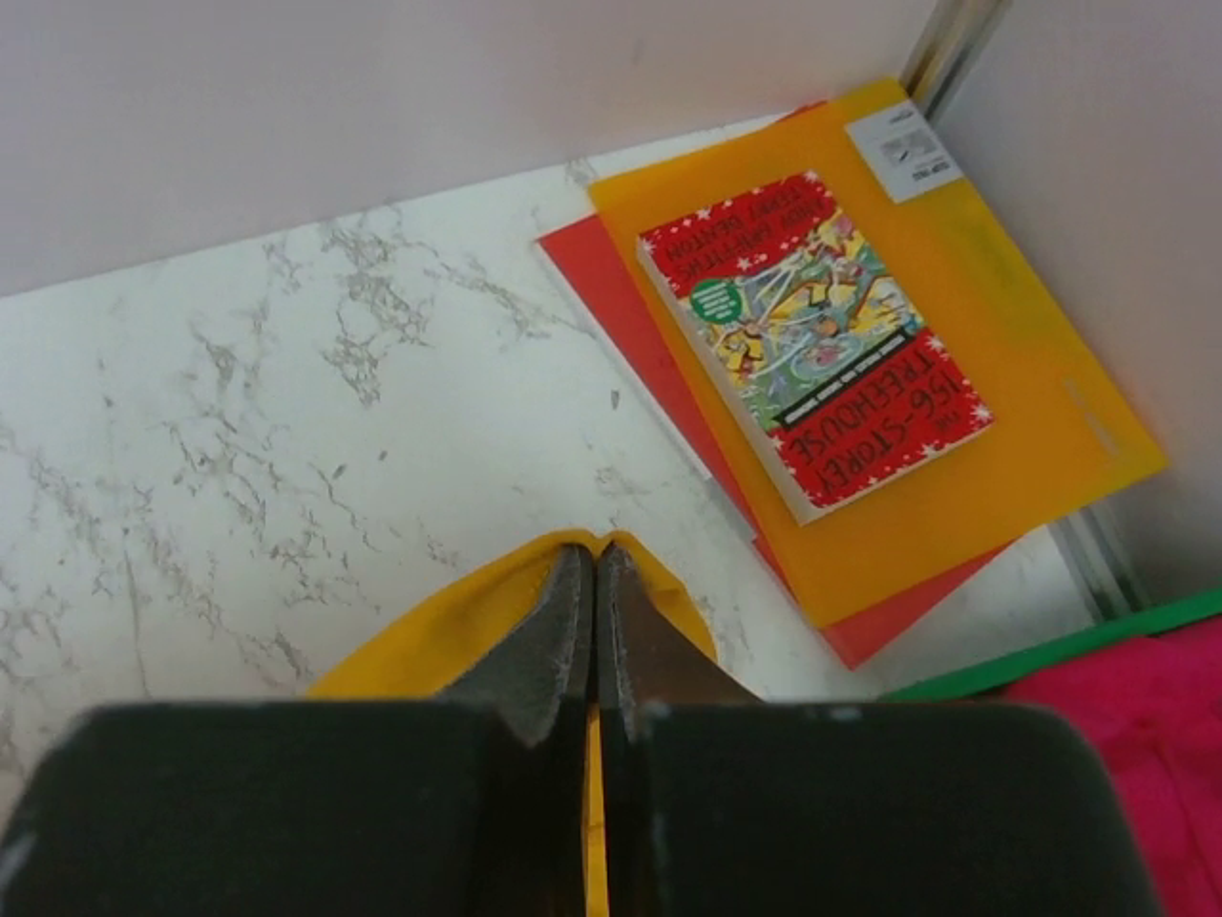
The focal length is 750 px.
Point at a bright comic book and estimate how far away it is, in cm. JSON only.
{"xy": [825, 352], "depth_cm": 43.3}
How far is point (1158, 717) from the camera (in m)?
0.358
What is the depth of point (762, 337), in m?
0.434
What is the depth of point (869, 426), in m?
0.419
